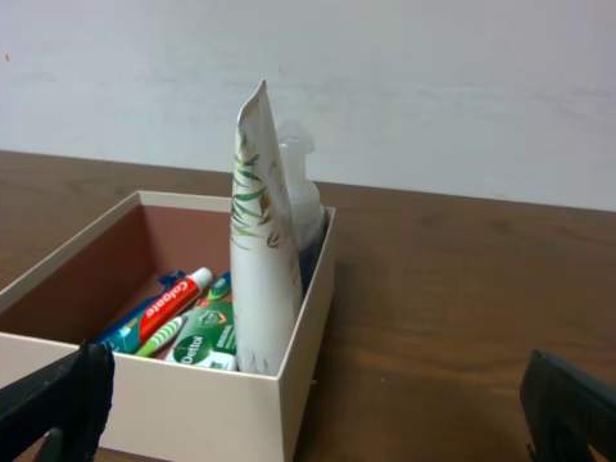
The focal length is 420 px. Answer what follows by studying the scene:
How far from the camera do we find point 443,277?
16.69 inches

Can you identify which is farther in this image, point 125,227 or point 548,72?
point 548,72

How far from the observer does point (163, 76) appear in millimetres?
618

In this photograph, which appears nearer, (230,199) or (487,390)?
(487,390)

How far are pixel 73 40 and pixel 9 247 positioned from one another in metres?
0.339

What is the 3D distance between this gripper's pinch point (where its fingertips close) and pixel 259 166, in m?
0.120

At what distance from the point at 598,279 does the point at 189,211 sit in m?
0.415

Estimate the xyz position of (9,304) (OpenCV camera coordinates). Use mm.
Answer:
(-191, 47, 267)

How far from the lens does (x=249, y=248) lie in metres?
0.213

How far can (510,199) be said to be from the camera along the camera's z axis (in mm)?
578

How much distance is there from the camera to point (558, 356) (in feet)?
1.080

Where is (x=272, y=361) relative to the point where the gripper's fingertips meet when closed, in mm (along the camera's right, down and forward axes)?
(-23, 45, 159)

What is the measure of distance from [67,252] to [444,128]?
1.512 feet

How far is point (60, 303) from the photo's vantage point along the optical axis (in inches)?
12.28

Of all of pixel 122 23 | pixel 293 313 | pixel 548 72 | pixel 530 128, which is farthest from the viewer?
pixel 122 23

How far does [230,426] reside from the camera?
0.223 m

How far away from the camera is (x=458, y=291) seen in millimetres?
402

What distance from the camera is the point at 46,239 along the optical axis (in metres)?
0.496

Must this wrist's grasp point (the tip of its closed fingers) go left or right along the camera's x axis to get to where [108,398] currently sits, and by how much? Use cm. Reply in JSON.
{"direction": "left", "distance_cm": 4.7}

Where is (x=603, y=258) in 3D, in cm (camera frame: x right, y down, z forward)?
(32.6, 3.0, 44.9)

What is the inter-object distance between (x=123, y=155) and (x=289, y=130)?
0.997ft

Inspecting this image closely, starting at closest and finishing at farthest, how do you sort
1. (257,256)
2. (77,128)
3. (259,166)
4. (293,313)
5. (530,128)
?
1. (259,166)
2. (257,256)
3. (293,313)
4. (530,128)
5. (77,128)

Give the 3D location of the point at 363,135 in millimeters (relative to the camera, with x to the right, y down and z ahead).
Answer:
(79, -135, 586)

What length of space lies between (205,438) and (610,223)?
21.27 inches

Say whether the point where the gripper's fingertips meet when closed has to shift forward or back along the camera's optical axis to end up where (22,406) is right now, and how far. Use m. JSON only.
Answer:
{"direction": "back", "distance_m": 0.027}

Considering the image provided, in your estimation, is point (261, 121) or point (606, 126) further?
point (606, 126)

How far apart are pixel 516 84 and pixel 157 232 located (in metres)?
0.455
